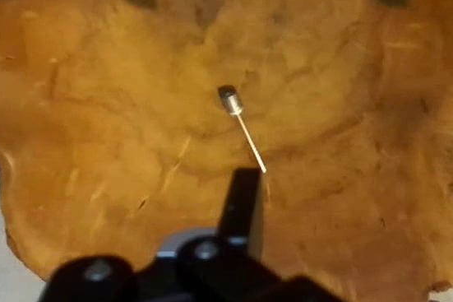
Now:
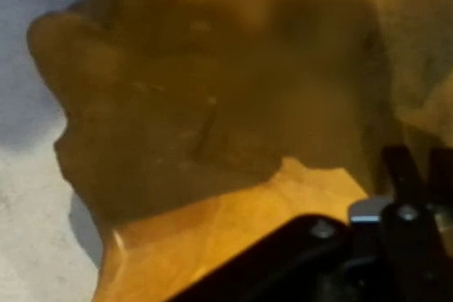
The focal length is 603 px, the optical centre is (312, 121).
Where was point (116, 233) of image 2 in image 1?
[5, 153]
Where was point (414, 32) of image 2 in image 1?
out of view
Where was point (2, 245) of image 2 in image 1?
out of view
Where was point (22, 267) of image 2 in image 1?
out of view
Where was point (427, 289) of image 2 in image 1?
on the gripper
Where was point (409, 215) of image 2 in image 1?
on the gripper
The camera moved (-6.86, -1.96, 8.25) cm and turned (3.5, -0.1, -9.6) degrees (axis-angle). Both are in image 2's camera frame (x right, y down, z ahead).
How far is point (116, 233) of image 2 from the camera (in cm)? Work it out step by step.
Same point in image 1: (5, 153)
Lens distortion: small
Corrected for the turn = (5, 153) rotated by (-3.5, 0.1, 9.6) degrees = (1, 138)
Shift in x = 1 - 116 = -115 px
Pixels from centre = 1 - 312 = -311 px
Depth = (focal length · move right - pixels from centre · move ahead) / shift = (603 · (-6.86) - (-311) · 8.25) / (-115) = (-4136.58 - (-2565.75)) / (-115) = -1570.83 / (-115) = 13.7 cm
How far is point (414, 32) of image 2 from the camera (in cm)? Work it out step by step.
Same point in image 1: out of view, so can't triangulate
Depth by eye ≈ 15.6 cm
